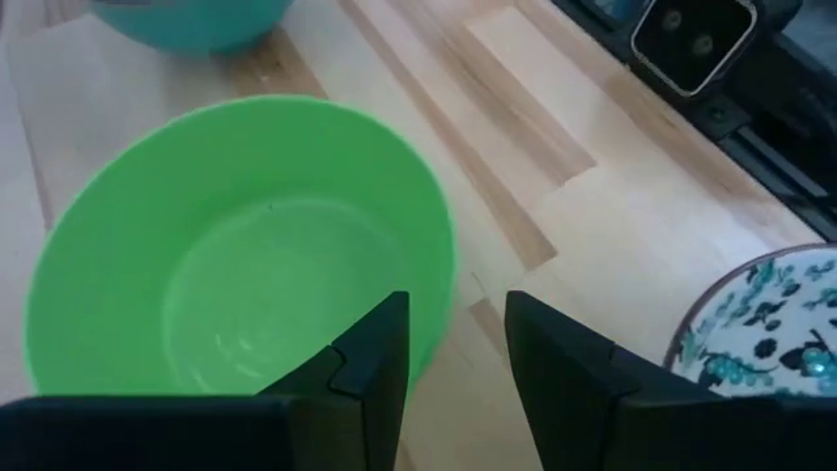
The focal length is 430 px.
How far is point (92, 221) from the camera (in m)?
0.12
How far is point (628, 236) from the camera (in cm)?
17.3
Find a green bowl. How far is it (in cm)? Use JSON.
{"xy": [263, 217], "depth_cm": 17.1}
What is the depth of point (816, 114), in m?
0.17
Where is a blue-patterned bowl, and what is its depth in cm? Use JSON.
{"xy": [748, 329], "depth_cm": 11.4}
